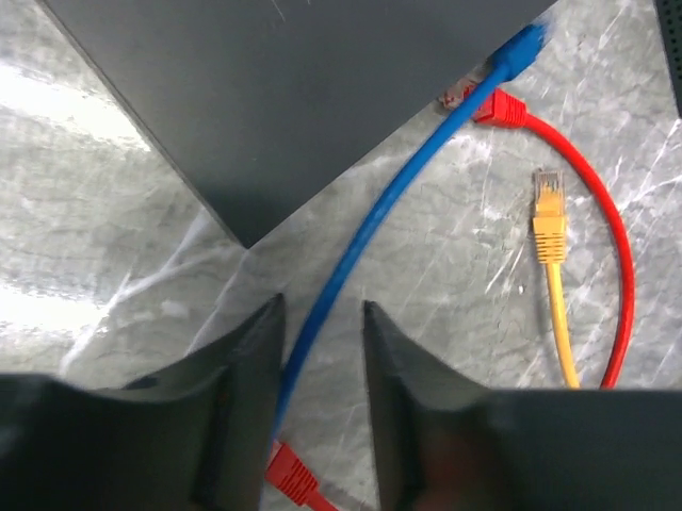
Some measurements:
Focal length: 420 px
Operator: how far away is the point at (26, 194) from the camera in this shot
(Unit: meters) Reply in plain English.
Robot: 0.118 meters from the camera.
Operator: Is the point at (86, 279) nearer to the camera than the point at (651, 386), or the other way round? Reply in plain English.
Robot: The point at (86, 279) is closest.
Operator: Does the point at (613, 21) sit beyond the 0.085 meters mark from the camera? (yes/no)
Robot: yes
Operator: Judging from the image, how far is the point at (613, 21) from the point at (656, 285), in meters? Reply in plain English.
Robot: Best guess: 0.153 meters.
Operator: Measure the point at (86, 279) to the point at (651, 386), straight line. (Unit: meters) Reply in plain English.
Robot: Looks like 0.318 meters.
